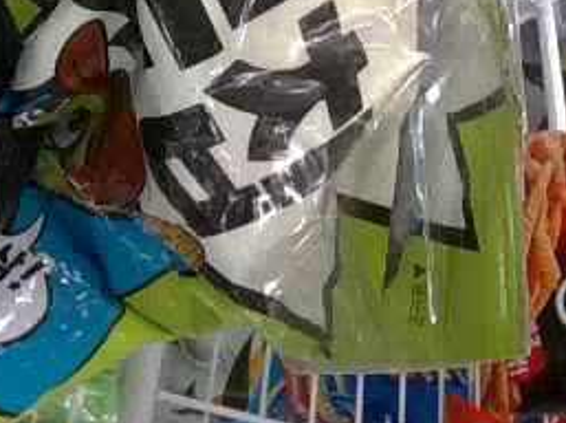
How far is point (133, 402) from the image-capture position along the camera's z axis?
32.1 cm

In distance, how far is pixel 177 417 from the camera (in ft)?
1.84

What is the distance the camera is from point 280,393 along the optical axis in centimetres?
51.4

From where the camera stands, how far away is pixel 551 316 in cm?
39.4

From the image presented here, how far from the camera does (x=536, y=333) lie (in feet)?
1.31
